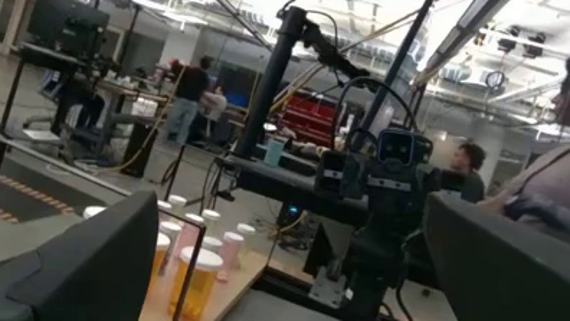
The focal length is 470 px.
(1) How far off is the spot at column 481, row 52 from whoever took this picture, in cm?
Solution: 423.8
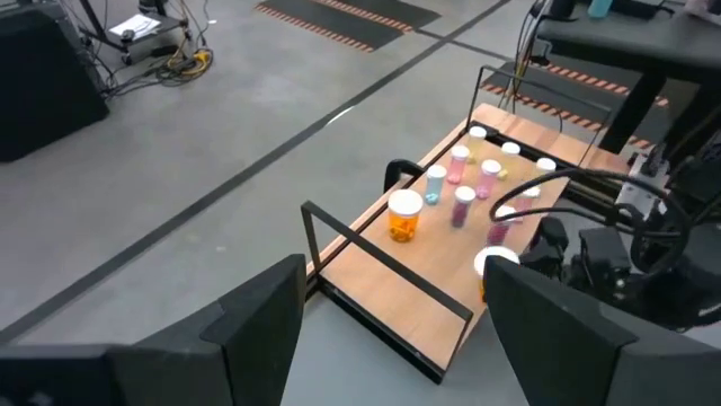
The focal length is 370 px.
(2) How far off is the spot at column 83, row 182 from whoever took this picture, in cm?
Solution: 186.8
